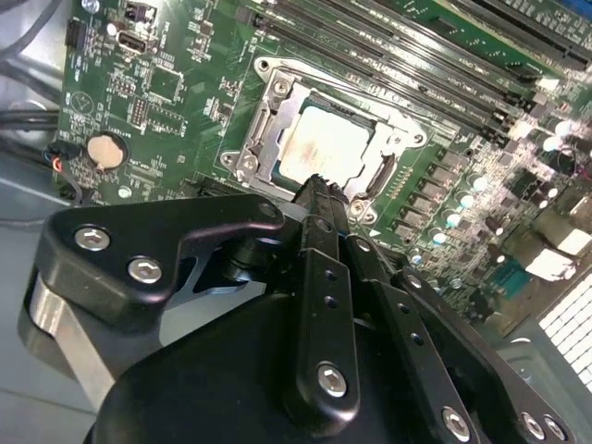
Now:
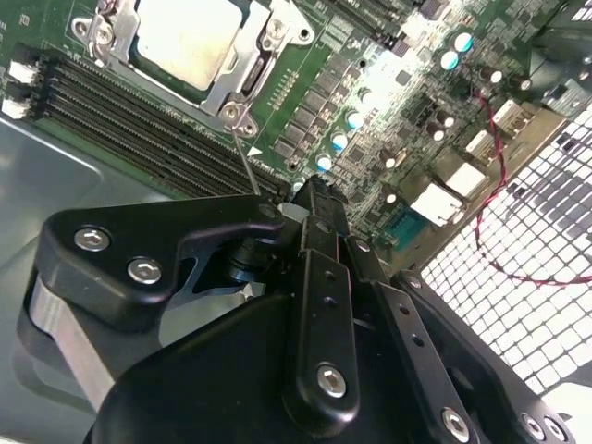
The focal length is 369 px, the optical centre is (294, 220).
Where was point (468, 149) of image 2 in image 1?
[572, 213]
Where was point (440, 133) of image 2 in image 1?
[545, 202]
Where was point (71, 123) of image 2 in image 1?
hidden
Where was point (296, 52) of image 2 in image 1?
[411, 152]
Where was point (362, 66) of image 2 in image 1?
[468, 154]
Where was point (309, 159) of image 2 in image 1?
[422, 233]
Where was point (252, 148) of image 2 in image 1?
[372, 231]
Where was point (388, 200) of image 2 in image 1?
[498, 260]
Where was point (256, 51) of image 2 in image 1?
[380, 159]
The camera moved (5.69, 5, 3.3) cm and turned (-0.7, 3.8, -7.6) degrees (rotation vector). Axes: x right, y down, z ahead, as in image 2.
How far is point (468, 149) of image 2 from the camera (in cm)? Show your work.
Match in image 1: (572, 213)
Lens distortion: small
Corrected for the turn = (572, 213) rotated by (0.7, -3.8, 7.6) degrees = (534, 242)
Parallax in y = 242 - 149 = 93 px
Pixels from centre = 242 - 220 = 22 px
Depth = (focal length * move down - pixels from centre * move ahead) / parallax = (369 * 5 - 22 * 3.3) / 93 = (1845 - 72.6) / 93 = 1772.4 / 93 = 19.1 cm
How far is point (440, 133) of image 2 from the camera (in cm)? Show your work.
Match in image 1: (545, 202)
Lens distortion: small
Corrected for the turn = (545, 202) rotated by (0.7, -3.8, 7.6) degrees = (511, 229)
Parallax in y = 229 - 133 = 96 px
Pixels from centre = 229 - 220 = 9 px
Depth = (focal length * move down - pixels from centre * move ahead) / parallax = (369 * 5 - 9 * 3.3) / 96 = (1845 - 29.7) / 96 = 1815.3 / 96 = 18.9 cm
